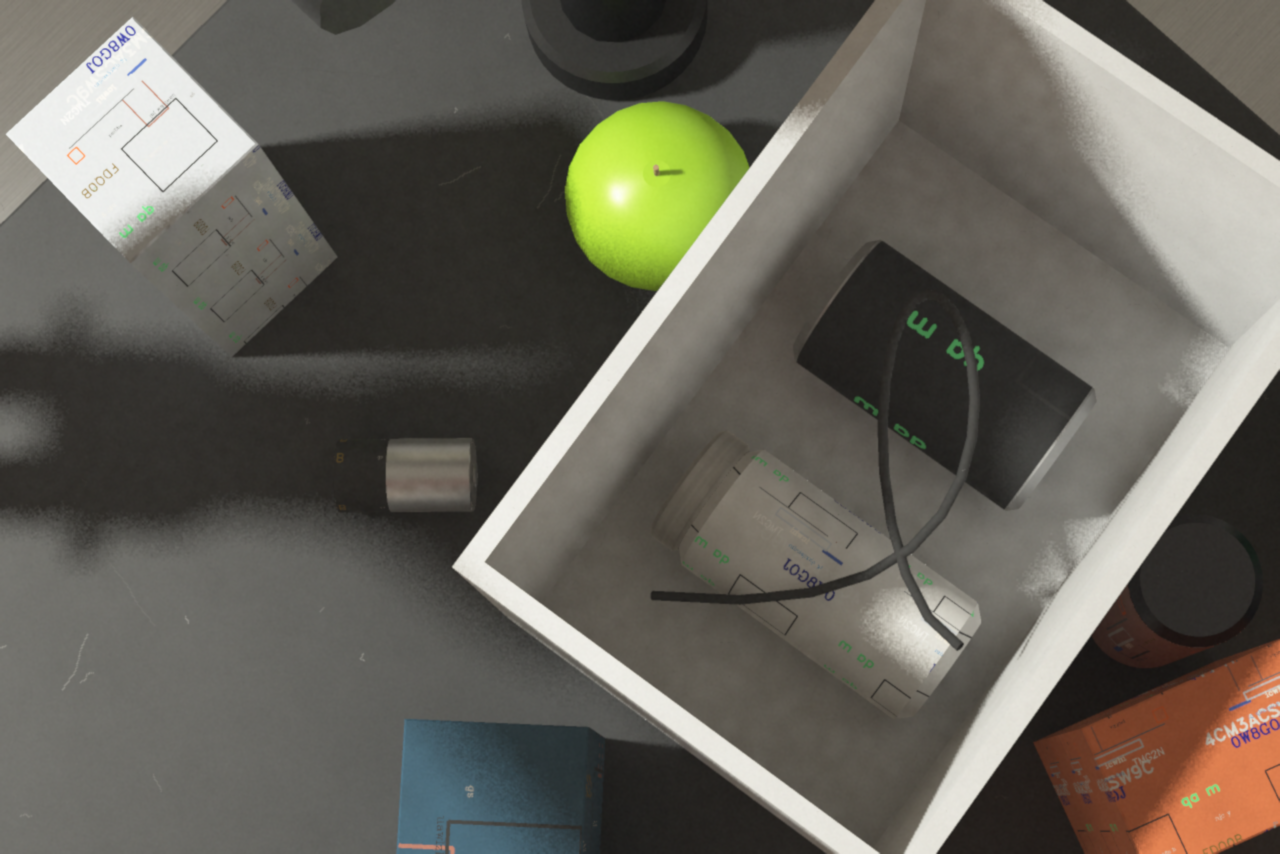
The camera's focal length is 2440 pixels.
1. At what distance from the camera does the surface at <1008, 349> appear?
105.0 centimeters
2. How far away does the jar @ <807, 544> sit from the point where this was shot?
103.8 centimeters
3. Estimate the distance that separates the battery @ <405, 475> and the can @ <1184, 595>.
34.4 centimeters
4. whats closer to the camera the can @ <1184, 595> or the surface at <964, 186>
the can @ <1184, 595>
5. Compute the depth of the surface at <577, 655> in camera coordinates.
87.9 centimeters
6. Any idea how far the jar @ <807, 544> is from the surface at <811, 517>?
1.3 centimeters
